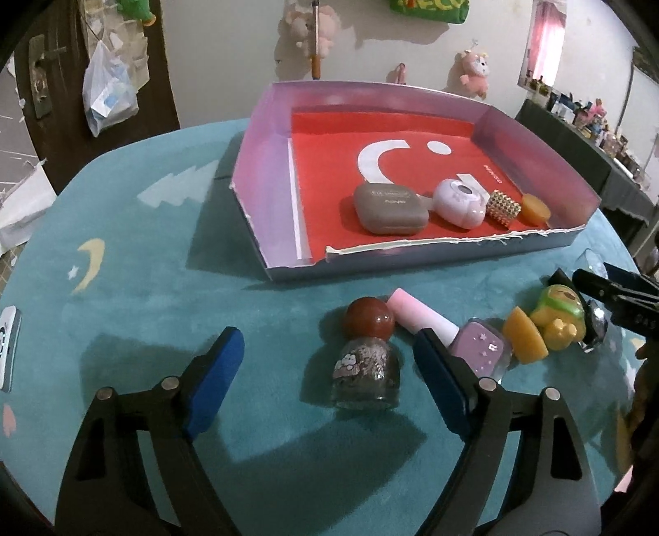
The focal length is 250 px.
- please estimate depth for the point at column 247, row 200
- 112mm
- So which is further, the point at column 453, row 264 or the point at column 459, row 161?
- the point at column 459, row 161
- Where along the depth axis is the point at column 123, row 292, counting from the camera?
- 140mm
- Is the point at column 205, row 149 less than 180mm out from the lens?
- no
- Distance of the point at column 247, row 200 relative to the point at column 453, row 264?
- 138mm
- Say the depth of the point at column 216, row 238.
- 173mm
- I'd like the distance from the camera to the point at column 397, row 109.
- 268mm
